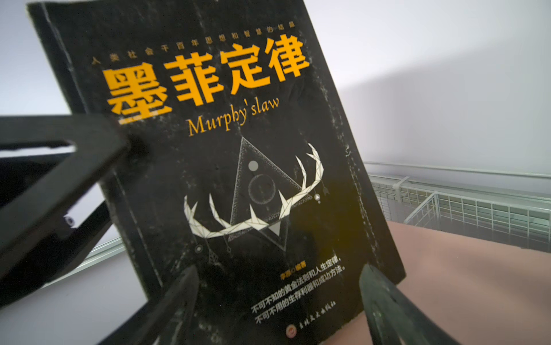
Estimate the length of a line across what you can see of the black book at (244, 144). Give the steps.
Real size: about 15.1 cm
Edges: (106, 201), (341, 106)
Size in the image = sqrt((341 - 106)^2 + (201 - 106)^2) = 253 px
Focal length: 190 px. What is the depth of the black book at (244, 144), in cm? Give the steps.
Depth = focal length * real size / size in the image = 190 * 15.1 / 253 = 11.3 cm
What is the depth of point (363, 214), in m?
0.14
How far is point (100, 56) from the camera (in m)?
0.10
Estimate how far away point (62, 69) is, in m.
0.09
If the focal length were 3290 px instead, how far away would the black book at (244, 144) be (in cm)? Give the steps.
Depth = focal length * real size / size in the image = 3290 * 15.1 / 253 = 196.4 cm
